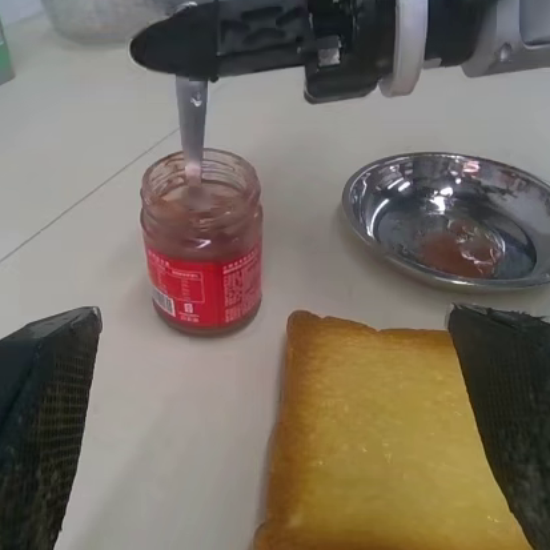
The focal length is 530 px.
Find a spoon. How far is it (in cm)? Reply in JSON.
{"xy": [191, 124], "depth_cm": 23.3}
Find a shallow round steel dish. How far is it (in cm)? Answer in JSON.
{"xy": [466, 213], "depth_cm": 33.1}
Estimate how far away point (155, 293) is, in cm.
26.1
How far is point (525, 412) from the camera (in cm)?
7.5
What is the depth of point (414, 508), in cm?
17.7
